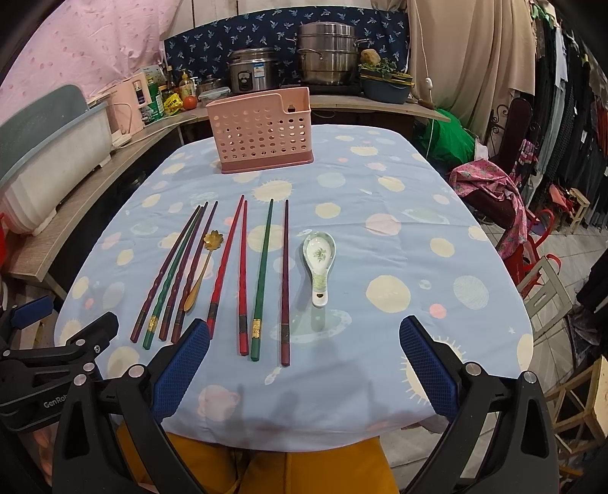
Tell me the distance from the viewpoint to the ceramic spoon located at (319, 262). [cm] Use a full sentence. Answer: In this image, the depth of the ceramic spoon located at (319, 262) is roughly 25.9 cm.
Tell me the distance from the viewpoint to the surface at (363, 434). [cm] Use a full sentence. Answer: In this image, the depth of the surface at (363, 434) is roughly 14.3 cm.
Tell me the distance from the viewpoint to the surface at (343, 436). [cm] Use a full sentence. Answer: In this image, the depth of the surface at (343, 436) is roughly 14.3 cm.
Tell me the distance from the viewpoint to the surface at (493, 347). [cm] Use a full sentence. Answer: In this image, the depth of the surface at (493, 347) is roughly 17.1 cm.
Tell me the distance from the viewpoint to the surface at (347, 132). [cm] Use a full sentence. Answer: In this image, the depth of the surface at (347, 132) is roughly 55.7 cm.
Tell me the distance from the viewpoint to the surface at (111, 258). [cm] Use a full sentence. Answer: In this image, the depth of the surface at (111, 258) is roughly 28.9 cm.
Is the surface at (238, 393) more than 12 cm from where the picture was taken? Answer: Yes.
